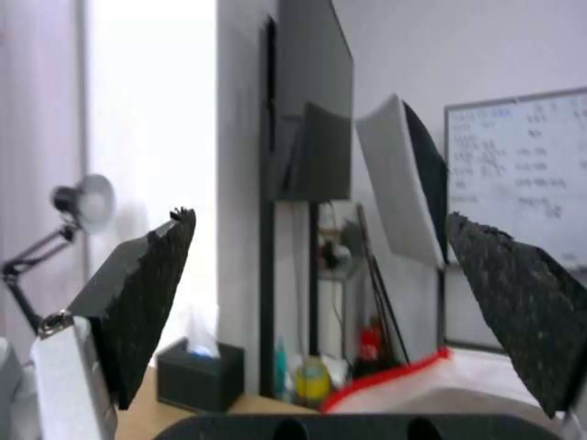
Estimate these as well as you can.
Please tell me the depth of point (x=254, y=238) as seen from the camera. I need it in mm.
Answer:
1008
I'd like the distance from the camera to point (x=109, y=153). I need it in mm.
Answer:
978
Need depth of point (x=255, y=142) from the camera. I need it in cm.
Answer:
99.2
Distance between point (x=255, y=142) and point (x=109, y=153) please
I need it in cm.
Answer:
48.5
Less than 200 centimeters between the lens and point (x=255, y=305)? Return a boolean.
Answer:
True
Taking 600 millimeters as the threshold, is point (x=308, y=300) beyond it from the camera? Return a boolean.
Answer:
True
